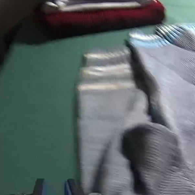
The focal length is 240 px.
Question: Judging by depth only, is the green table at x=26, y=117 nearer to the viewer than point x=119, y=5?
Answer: Yes

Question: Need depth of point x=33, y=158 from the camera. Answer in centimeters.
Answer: 27.0 cm

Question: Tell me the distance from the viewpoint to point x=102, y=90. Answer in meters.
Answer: 0.339 m

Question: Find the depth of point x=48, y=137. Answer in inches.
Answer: 11.5 in

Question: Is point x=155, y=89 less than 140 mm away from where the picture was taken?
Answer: No

